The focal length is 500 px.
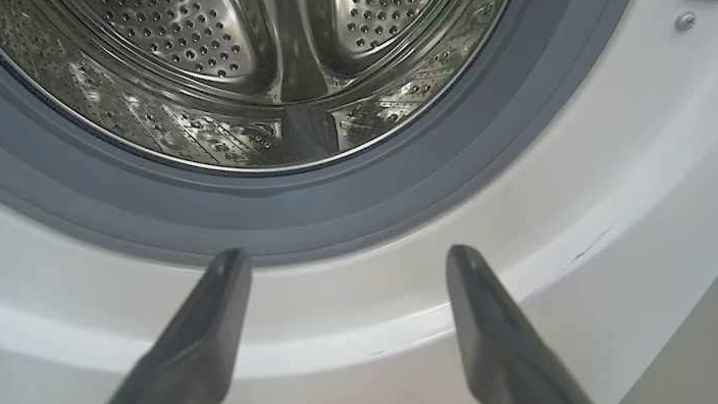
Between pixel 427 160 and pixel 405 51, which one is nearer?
pixel 427 160

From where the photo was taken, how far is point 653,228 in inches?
11.23

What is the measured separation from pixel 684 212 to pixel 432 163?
14.2cm

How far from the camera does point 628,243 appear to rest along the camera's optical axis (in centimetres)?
29.3

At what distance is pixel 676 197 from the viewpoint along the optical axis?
10.76 inches

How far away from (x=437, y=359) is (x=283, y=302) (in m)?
0.12

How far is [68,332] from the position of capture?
0.30 m

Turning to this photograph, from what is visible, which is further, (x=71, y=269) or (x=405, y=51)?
(x=405, y=51)

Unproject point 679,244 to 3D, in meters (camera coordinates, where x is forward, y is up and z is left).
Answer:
(0.287, -0.024, -0.185)

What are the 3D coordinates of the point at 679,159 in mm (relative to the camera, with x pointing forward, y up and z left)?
(262, 22, -168)

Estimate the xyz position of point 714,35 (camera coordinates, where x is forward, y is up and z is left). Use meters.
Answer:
(0.221, 0.074, -0.158)

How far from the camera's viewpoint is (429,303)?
1.101ft

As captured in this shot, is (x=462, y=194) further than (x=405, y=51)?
No

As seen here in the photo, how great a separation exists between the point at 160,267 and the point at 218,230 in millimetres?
45

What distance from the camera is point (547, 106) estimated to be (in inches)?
9.80

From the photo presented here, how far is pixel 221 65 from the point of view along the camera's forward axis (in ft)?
1.86

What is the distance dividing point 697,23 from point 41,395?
1.352 ft

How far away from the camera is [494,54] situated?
0.885ft

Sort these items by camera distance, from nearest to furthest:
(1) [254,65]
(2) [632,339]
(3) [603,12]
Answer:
(3) [603,12] → (2) [632,339] → (1) [254,65]

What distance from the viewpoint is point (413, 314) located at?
1.111ft

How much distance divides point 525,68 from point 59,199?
255 millimetres

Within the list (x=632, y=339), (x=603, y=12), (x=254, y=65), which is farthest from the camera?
(x=254, y=65)

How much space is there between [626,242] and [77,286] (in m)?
0.33
